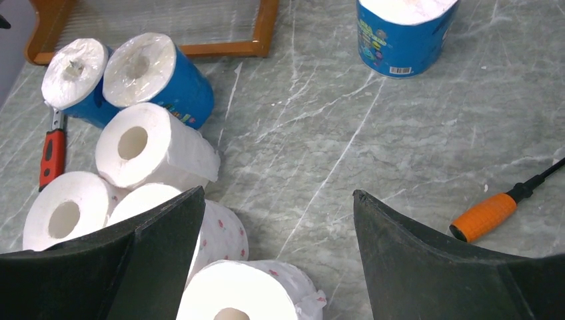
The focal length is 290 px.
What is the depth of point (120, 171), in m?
0.318
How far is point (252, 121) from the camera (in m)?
0.416
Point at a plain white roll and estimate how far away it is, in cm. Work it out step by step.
Location: (73, 206)
Opposite edges: (25, 221), (118, 188)
Span in pixels = sqrt((118 - 25)^2 + (221 - 188)^2) = 99 px
True span ≈ 10.9 cm
Distance = focal length * true span / span in pixels = 290 * 10.9 / 99 = 31.9 cm
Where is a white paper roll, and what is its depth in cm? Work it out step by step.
Location: (77, 65)
Opposite edges: (54, 107), (93, 38)
Span in pixels = sqrt((93 - 54)^2 + (107 - 38)^2) = 79 px
True span ≈ 10.8 cm
Distance = focal length * true span / span in pixels = 290 * 10.8 / 79 = 39.6 cm
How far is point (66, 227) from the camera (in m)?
0.307
